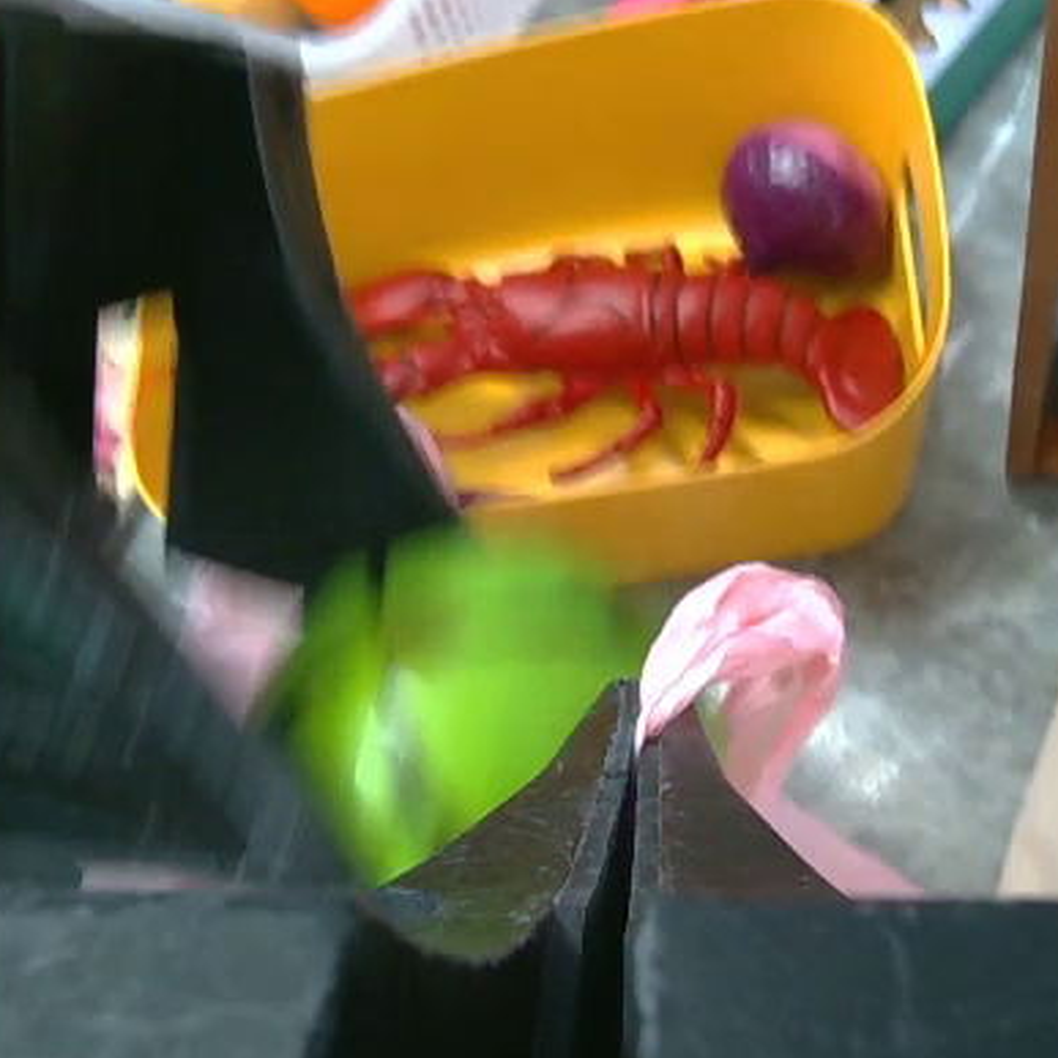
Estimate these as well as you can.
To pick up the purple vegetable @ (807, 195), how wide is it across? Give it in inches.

2.7 in

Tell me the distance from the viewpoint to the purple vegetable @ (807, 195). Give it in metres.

0.437 m

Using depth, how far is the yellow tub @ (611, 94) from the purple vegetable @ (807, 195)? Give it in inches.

3.8 in

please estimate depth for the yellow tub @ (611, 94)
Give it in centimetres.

45.3 cm

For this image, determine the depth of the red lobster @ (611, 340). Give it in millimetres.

438 mm

